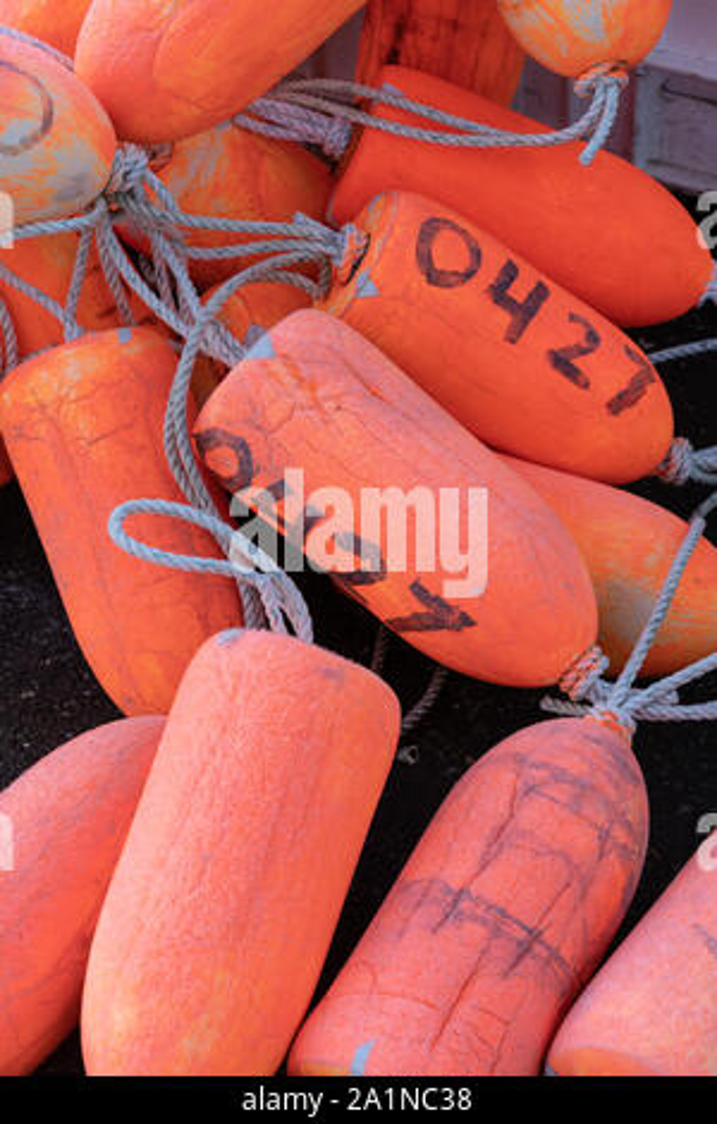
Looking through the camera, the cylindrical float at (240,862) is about 118.1 cm away.
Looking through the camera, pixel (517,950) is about 120.3 cm away.
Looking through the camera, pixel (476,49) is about 163.3 cm away.
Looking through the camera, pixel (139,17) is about 136.0 cm away.
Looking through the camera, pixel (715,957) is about 117.7 cm away.
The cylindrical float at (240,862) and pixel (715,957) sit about 27.8 cm from each other.
